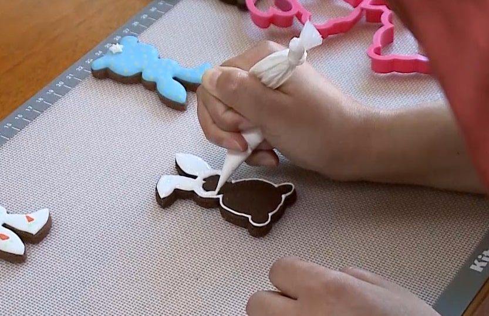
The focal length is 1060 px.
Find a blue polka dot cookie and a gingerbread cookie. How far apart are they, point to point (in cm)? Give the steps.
Blue polka dot cookie: pixel (149, 71), depth ≈ 77.0 cm
Gingerbread cookie: pixel (230, 198), depth ≈ 67.2 cm
Difference across the image ≈ 10.7 cm
Depth difference = 77.0 − 67.2 = 9.8 cm
Straight-line distance = √(difference across the image² + depth difference²) = √(10.7² + 9.8²) = 14.5 cm
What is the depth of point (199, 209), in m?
0.678
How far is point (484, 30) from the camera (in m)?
0.427
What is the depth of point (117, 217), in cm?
67.3
